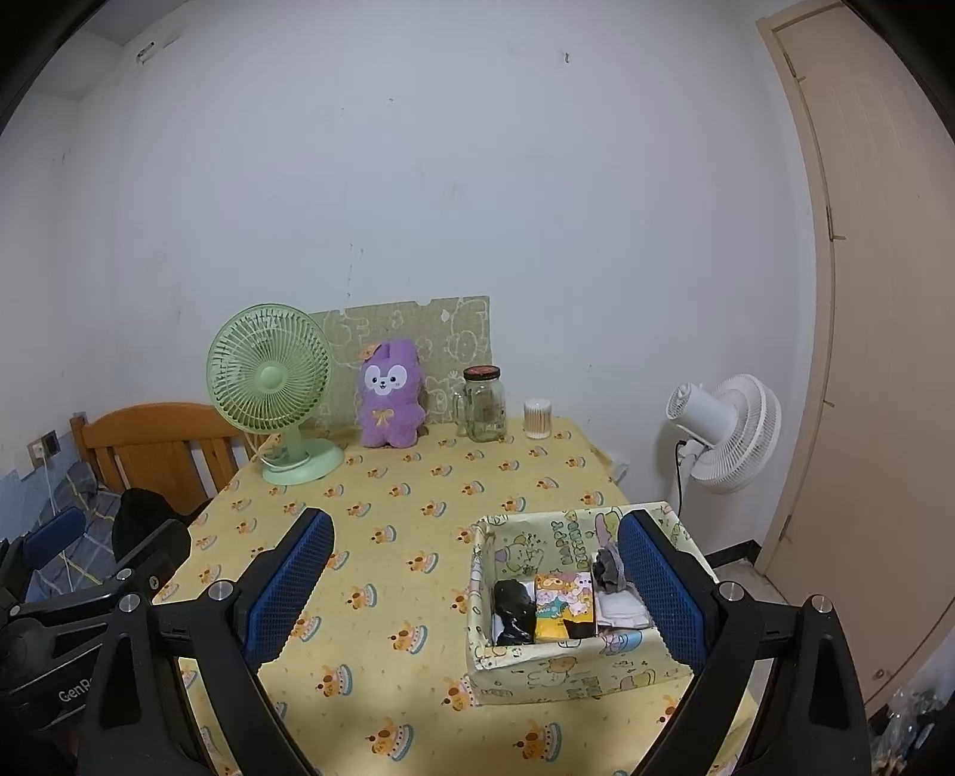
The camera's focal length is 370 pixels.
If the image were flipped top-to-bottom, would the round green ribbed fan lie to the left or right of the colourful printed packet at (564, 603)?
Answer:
Left
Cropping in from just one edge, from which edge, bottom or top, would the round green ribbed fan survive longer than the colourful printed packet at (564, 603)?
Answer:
Bottom
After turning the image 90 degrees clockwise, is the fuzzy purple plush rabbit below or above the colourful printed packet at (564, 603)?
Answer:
Above
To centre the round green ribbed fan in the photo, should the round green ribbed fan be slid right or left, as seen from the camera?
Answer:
Right
